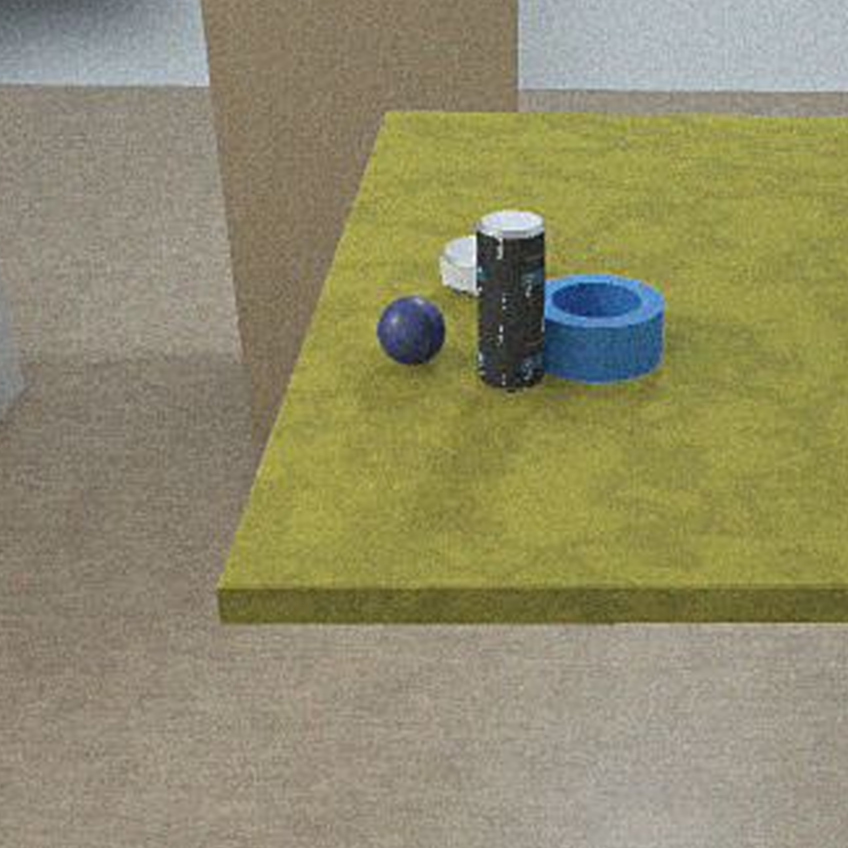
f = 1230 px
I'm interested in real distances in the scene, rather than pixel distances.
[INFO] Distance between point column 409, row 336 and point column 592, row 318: 15cm
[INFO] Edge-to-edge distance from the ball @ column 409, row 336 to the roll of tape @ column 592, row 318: 7cm
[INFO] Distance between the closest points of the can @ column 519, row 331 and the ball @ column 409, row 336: 3cm
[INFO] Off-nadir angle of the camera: 62 deg
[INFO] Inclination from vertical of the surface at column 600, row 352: 0 deg
